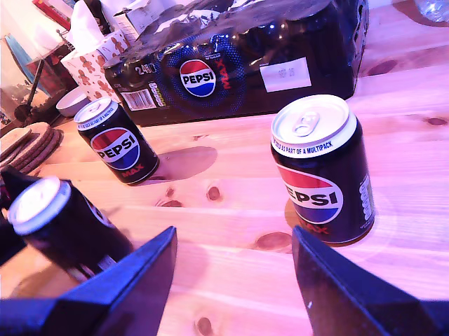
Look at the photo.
Prompt: Sweeping your eyes across the image from right to left, which do you reach first, the top can @ [317, 124] or the shrink-wrapped Pepsi Max multipack @ [209, 61]?
[A] the shrink-wrapped Pepsi Max multipack
[B] the top can
Response: B

Prompt: Scanning this photo from bottom to top, which do you reach first, the shrink-wrapped Pepsi Max multipack @ [209, 61] or the top can @ [317, 124]?
[A] the top can
[B] the shrink-wrapped Pepsi Max multipack
Response: A

Prompt: Looking through the camera, which side of the top can @ [317, 124] does the shrink-wrapped Pepsi Max multipack @ [209, 61] sit on, left or right?
[A] right
[B] left
Response: B

Prompt: Sliding a ruler held flat across the picture from its bottom edge upward, which of the shrink-wrapped Pepsi Max multipack @ [209, 61] or the top can @ [317, 124] does the ruler reach first?
[A] the shrink-wrapped Pepsi Max multipack
[B] the top can
Response: B

